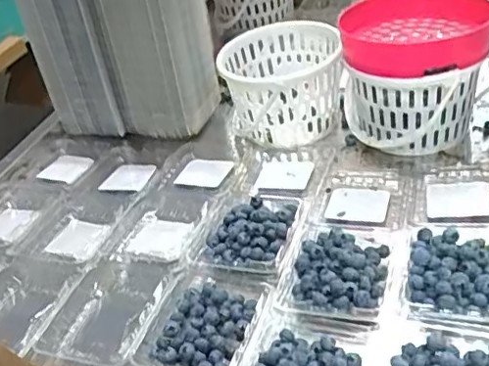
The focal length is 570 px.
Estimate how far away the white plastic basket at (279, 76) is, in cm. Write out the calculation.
Edges: (280, 21), (280, 148)
True size ≈ 18.6 cm
Apparent size = 148 − 21 = 127 px
Depth = focal length × true size / apparent size = 570 × 18.6 / 127 = 83.5 cm
